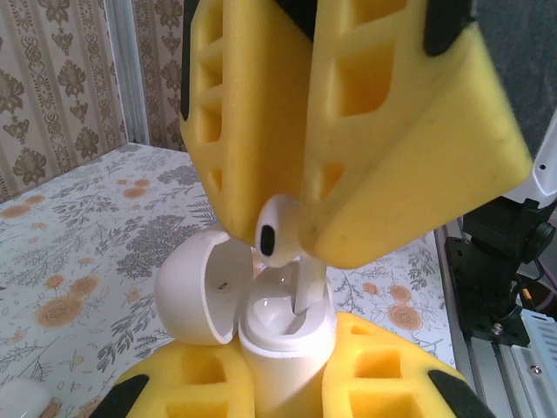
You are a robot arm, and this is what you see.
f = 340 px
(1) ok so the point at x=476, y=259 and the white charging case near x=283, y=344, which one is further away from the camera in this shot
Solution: the point at x=476, y=259
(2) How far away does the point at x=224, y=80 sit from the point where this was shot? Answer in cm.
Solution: roughly 7.4 centimeters
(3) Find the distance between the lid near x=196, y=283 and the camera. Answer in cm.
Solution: roughly 6.3 centimeters
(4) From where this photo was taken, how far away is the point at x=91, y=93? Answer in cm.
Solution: roughly 74.1 centimeters
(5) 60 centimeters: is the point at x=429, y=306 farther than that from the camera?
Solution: no
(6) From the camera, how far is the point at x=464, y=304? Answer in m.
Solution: roughly 0.421 meters
